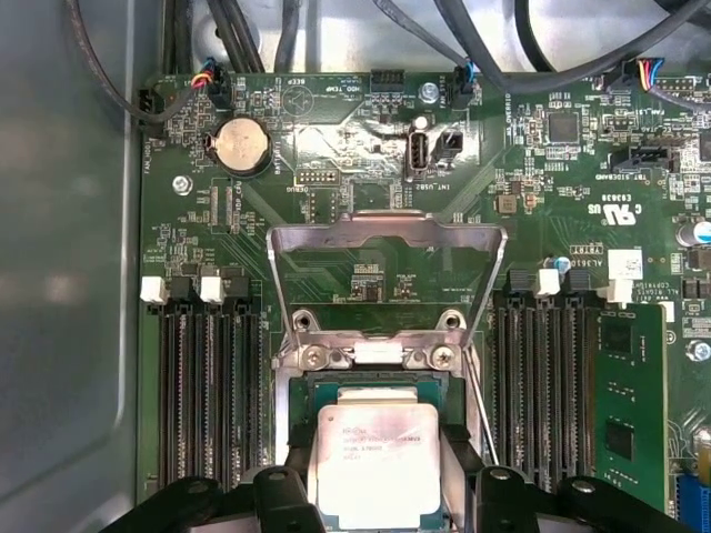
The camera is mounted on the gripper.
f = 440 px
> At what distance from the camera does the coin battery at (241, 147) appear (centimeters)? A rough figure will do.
16
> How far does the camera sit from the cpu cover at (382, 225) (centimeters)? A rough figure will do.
11
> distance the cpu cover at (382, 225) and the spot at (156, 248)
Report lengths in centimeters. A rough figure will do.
10
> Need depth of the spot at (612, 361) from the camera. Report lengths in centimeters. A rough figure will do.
15
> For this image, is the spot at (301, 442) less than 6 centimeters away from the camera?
nope
